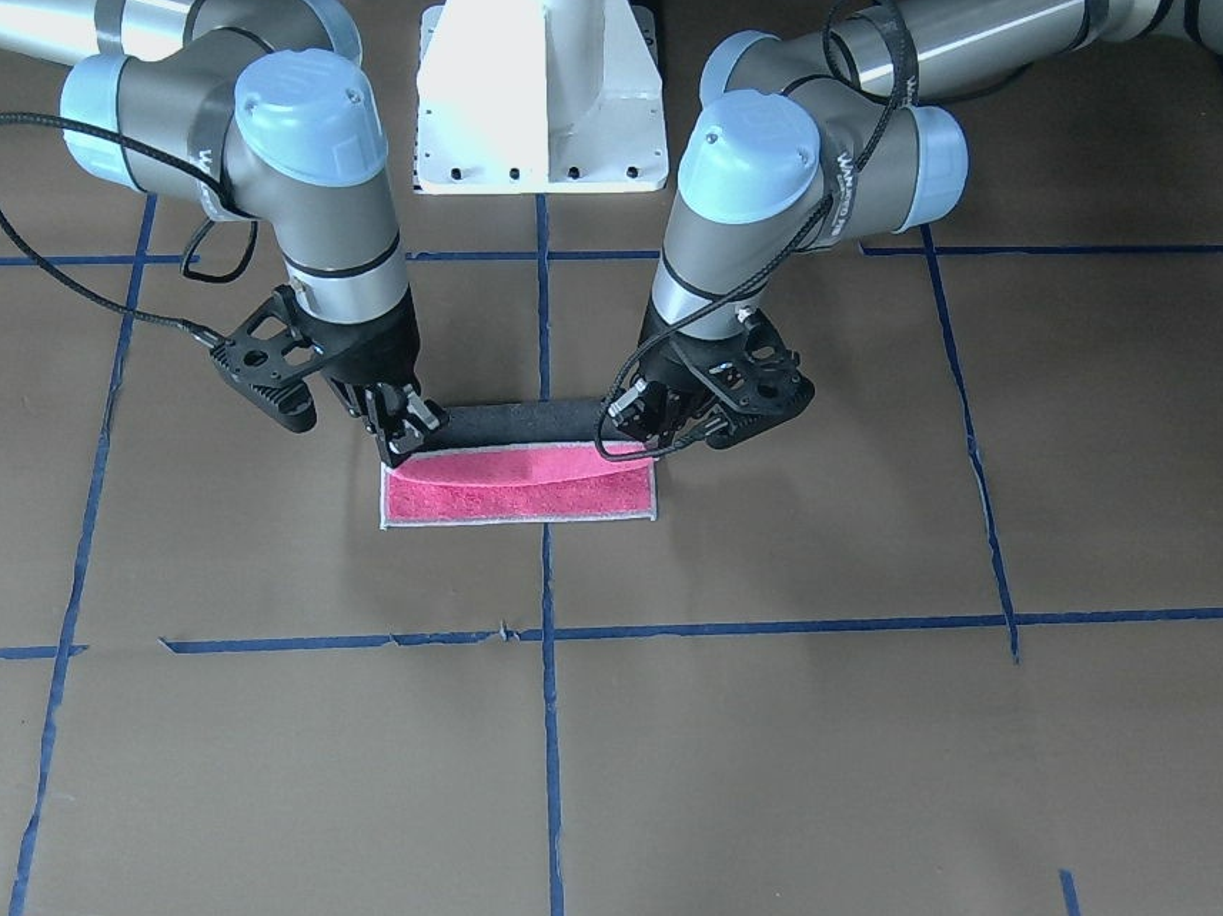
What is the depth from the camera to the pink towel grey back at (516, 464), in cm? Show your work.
Real size ≈ 11.8 cm
Opposite edges: (515, 402), (518, 527)
Size in the image = √((518 − 515)² + (527 − 402)²) = 125 px
Focal length ≈ 990 px
Depth = focal length × real size ÷ size in the image = 990 × 11.8 ÷ 125 = 93.5 cm
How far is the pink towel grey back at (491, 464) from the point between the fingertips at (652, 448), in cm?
14.3
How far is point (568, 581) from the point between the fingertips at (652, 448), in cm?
13.7
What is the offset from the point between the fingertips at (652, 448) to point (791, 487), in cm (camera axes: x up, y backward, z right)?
-3.2, -4.2, 12.8
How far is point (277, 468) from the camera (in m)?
0.89
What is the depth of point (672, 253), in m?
0.64
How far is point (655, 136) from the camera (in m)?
1.05
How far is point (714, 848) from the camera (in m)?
0.77
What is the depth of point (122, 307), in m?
0.93
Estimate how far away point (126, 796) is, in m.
0.77
